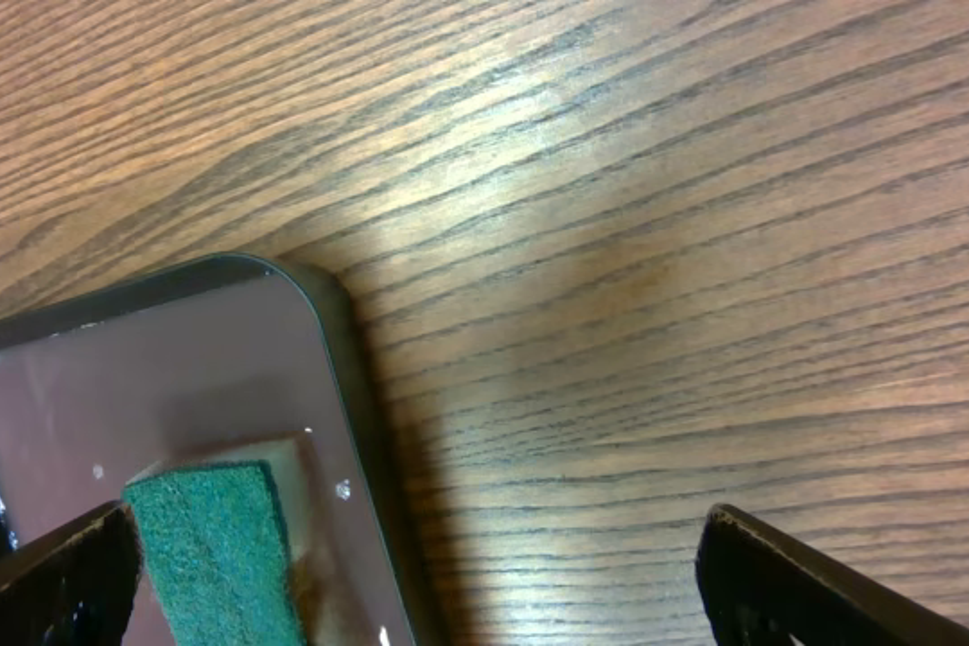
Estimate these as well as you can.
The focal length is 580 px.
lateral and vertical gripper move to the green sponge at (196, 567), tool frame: left by 6.7 cm, then down by 7.0 cm
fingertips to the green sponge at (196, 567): 11.2 cm
